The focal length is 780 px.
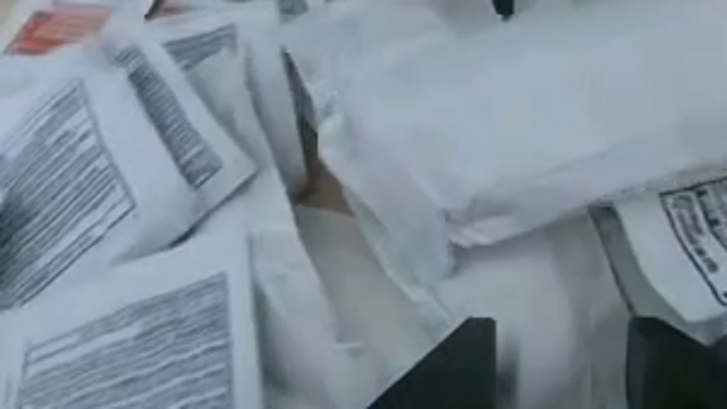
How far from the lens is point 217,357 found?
116 millimetres

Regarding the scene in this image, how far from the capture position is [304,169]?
0.14 metres

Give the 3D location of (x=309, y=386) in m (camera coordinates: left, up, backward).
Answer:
(0.007, -0.026, -0.114)

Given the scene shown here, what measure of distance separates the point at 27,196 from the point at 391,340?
0.07 meters

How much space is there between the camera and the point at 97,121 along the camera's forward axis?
0.474ft

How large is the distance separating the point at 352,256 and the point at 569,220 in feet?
0.12

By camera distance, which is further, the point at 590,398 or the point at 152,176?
the point at 152,176

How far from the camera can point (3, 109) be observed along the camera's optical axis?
163 mm

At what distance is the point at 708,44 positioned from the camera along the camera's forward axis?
0.386 feet

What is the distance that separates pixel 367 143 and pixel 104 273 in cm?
4.7

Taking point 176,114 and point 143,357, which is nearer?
point 143,357

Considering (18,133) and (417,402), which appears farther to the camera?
(18,133)

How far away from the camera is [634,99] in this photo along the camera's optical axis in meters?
0.12

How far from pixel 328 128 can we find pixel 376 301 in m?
0.03

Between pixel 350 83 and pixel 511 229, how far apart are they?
0.04 meters

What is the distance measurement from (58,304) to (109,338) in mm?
12

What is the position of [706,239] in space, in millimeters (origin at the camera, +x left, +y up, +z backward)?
(-50, -5, -108)

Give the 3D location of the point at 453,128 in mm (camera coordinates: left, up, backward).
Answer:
(-14, 12, -121)

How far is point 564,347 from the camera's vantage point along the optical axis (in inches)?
4.12

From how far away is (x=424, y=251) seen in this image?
4.62 inches

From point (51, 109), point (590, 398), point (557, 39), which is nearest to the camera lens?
point (590, 398)

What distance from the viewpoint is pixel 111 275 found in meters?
0.13

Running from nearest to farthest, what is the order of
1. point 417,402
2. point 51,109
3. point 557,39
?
point 417,402
point 557,39
point 51,109
